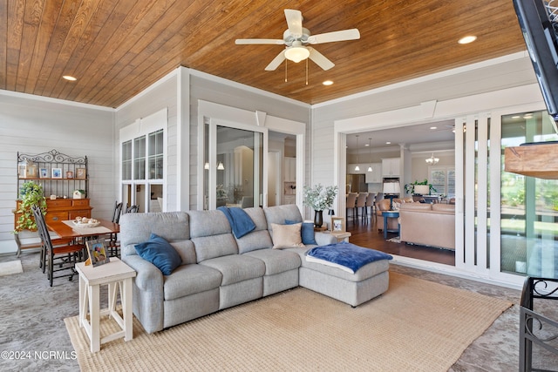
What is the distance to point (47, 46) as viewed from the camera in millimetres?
3688

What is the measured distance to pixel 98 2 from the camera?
2.80 metres

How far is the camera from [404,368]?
2152mm

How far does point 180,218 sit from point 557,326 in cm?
323

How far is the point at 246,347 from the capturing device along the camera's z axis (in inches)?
95.2

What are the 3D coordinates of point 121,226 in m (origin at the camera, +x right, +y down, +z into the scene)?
(-1.62, 0.42, 3.09)

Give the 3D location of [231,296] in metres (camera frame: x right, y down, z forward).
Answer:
(-0.48, 1.13, 3.05)

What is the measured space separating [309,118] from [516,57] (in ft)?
11.2

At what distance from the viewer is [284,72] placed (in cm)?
446

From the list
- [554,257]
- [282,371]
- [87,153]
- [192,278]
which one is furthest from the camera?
[87,153]

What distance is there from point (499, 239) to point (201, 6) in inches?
178

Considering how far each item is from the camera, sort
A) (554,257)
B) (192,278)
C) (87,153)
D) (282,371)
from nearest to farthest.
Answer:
(282,371), (192,278), (554,257), (87,153)

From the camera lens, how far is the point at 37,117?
5.80 meters

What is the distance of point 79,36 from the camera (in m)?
3.42

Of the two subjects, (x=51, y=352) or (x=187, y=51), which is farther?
(x=187, y=51)

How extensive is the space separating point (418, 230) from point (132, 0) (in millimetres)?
5887

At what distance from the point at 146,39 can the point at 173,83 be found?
39.4 inches

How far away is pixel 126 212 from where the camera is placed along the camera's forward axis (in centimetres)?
527

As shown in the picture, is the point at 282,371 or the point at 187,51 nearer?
the point at 282,371

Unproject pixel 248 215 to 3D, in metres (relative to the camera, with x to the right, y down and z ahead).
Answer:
(-0.42, 0.40, 4.04)

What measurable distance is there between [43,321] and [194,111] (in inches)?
120

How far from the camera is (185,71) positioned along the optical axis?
4.29 metres

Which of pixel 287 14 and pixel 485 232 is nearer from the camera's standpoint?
pixel 287 14
